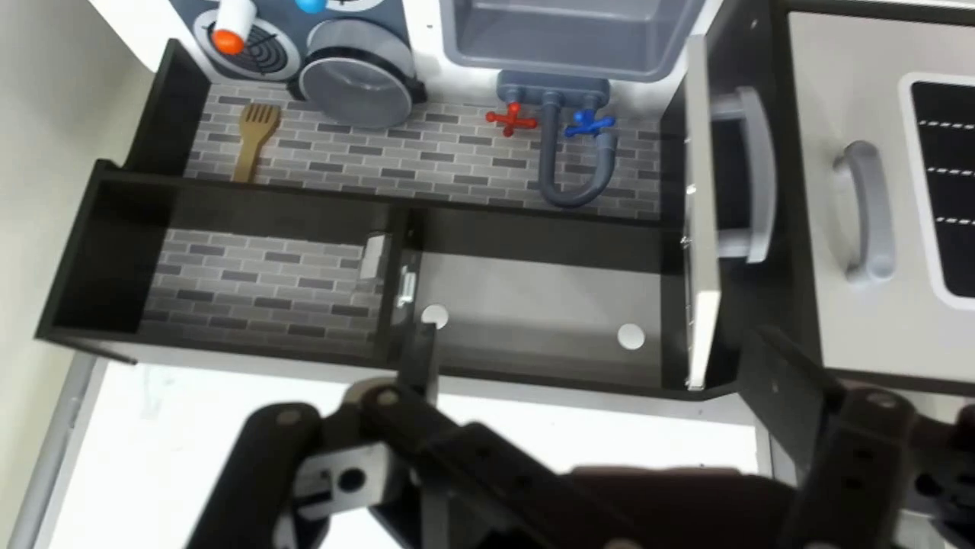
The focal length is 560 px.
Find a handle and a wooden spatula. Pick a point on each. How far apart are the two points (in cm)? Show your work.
Handle: at (858, 166), depth: about 36.1 cm
Wooden spatula: at (262, 115), depth: about 70.4 cm
Gap across the image: about 53.9 cm
Depth gap = 70.4 - 36.1 = 34.3 cm
Straight-line distance = sqrt(gap across the image^2 + depth gap^2) = sqrt(53.9^2 + 34.3^2) = 63.9 cm
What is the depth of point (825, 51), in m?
0.420
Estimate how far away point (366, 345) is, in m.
0.623
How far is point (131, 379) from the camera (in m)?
0.772
